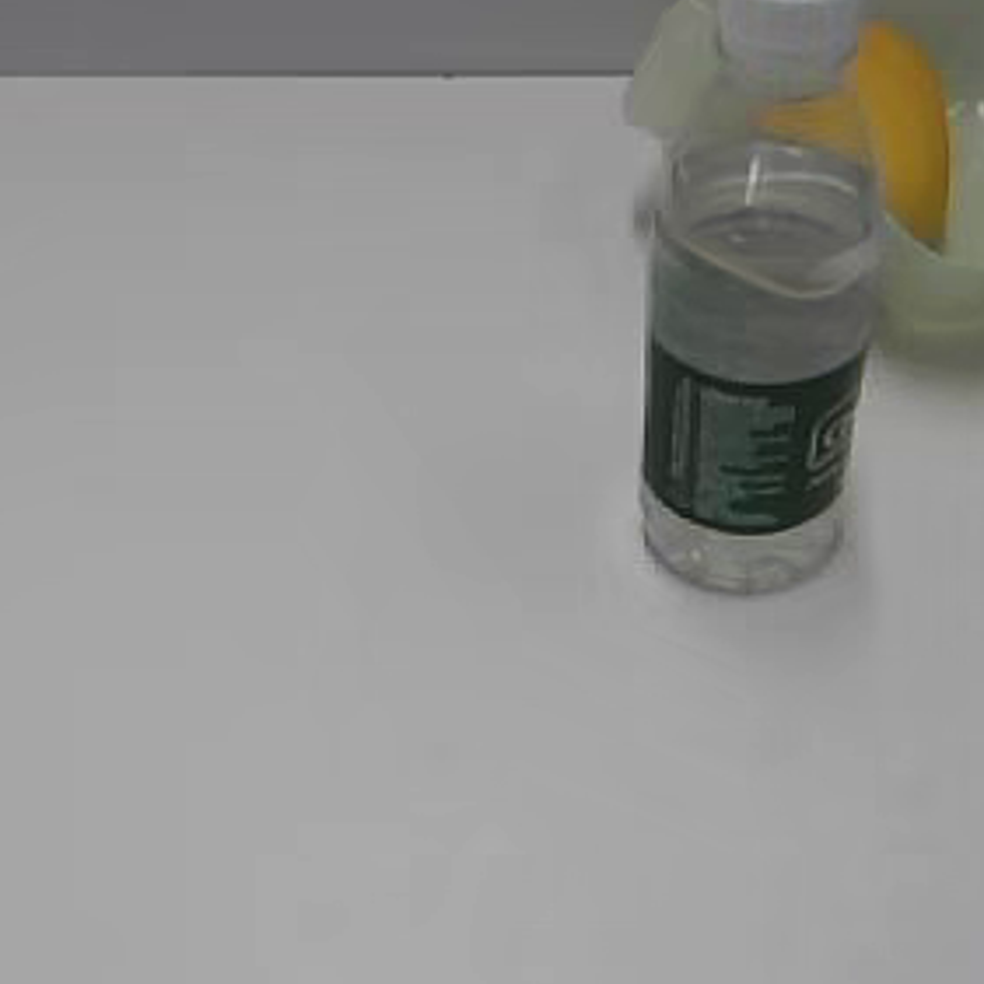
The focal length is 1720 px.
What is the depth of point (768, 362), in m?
0.432
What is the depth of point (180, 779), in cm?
45.2
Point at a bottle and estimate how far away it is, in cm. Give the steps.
Pixel: (768, 211)
Endpoints: (652, 268), (872, 278)
Apparent span = sqrt((872 - 652)^2 + (278 - 268)^2) = 220 px
Actual span: about 5.4 cm
Distance = focal length * actual span / apparent span = 1720 * 5.4 / 220 = 42.2 cm
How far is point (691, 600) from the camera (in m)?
0.494
